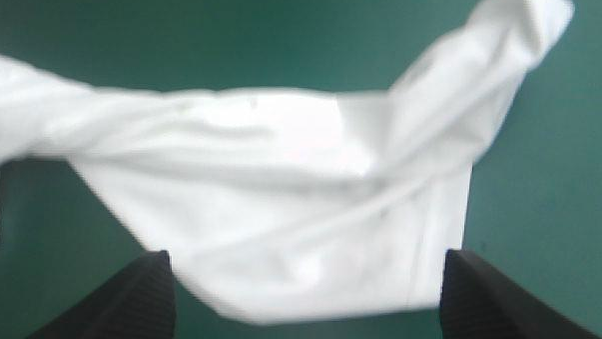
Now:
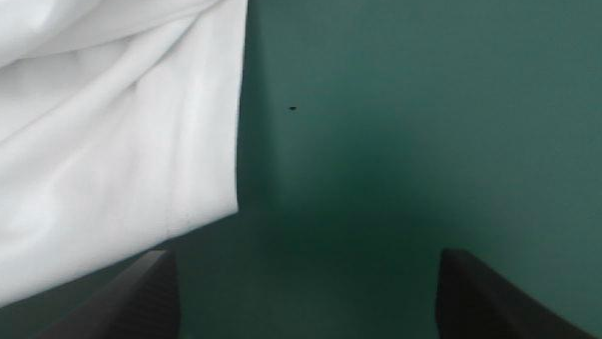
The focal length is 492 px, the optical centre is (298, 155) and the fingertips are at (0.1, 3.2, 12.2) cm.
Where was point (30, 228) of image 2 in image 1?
[304, 280]
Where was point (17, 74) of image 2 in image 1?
[308, 189]
